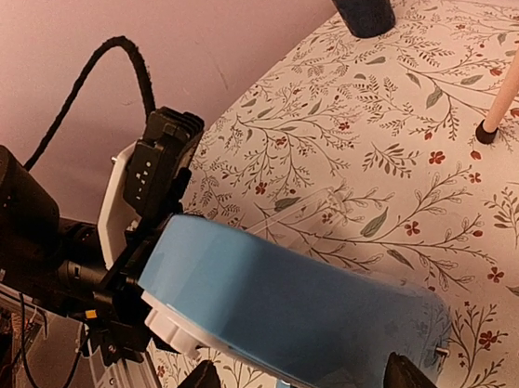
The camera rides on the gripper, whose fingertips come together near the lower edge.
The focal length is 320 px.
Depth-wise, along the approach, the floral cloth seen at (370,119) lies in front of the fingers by 31 centimetres.
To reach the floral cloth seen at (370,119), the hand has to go right.
